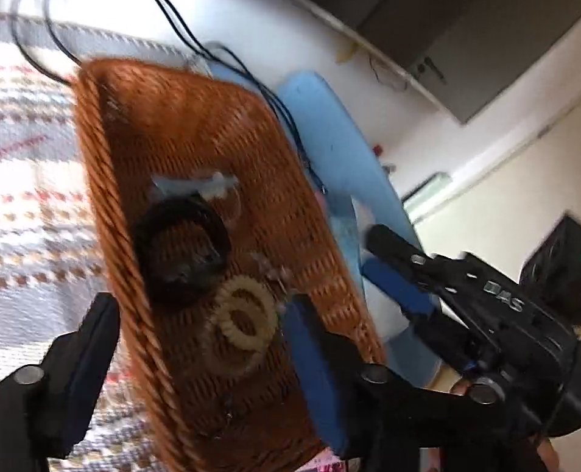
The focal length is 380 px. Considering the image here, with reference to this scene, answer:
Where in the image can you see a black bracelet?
[180,248]

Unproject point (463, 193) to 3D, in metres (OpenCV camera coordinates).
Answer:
(1.110, -0.235, 2.197)

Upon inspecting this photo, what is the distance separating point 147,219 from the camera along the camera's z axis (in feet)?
0.726

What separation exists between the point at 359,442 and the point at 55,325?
0.186m

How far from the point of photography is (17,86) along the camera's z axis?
0.218 metres

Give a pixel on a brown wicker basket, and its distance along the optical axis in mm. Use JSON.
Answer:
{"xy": [270, 192], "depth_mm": 328}

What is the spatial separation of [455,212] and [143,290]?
7.771 ft

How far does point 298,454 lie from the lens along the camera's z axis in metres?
0.182

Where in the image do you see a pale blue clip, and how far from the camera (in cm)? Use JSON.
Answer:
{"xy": [189, 185], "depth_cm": 26.0}

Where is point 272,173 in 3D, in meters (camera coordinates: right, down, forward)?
(-0.015, -0.055, 0.329)

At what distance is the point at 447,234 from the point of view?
89.54 inches

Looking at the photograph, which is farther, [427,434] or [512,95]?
[512,95]

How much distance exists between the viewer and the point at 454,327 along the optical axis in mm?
245

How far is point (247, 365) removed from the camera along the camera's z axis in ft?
0.780

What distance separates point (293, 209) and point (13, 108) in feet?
0.792

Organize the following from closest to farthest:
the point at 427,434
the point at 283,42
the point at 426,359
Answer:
the point at 427,434 < the point at 426,359 < the point at 283,42

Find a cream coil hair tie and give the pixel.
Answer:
[245,324]

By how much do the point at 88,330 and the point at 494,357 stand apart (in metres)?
0.232

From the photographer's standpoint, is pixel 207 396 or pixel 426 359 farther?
pixel 426 359

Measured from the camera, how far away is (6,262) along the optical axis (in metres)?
0.172

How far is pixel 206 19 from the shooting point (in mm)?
377
